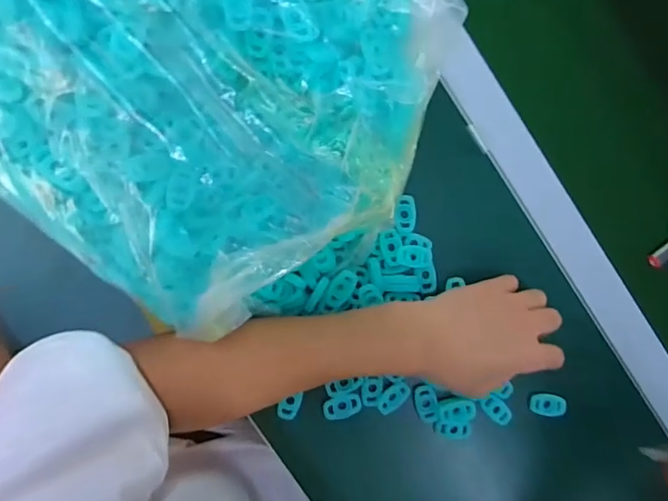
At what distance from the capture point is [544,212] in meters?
0.439

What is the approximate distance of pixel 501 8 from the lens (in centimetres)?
78.8

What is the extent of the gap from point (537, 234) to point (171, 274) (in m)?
0.312

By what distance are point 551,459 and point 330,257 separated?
0.309 metres

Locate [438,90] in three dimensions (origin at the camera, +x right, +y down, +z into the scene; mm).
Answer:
(93, -142, 441)

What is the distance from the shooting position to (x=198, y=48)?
34.4cm

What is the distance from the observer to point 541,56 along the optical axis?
2.439 feet

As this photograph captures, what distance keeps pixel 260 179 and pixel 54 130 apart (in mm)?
134

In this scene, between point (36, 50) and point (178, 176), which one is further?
point (178, 176)

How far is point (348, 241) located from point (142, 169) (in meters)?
0.165

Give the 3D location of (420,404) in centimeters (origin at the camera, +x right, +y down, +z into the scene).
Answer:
(7.6, 13.4, 43.6)

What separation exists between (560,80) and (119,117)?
634mm

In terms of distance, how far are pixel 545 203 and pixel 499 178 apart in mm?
46

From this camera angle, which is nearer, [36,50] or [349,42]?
[36,50]

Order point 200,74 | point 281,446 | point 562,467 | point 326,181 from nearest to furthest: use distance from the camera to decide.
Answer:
point 200,74, point 326,181, point 281,446, point 562,467

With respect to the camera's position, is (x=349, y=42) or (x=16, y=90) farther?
(x=349, y=42)

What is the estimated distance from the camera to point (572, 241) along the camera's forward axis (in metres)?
0.445

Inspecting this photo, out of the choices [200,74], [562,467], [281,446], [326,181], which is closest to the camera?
[200,74]

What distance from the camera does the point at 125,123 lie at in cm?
33.6

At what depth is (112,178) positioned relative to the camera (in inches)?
13.39

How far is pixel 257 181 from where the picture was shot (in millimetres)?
385

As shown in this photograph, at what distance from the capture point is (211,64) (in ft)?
1.153

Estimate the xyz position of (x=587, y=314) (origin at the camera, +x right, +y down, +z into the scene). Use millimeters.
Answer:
(236, 60, 454)
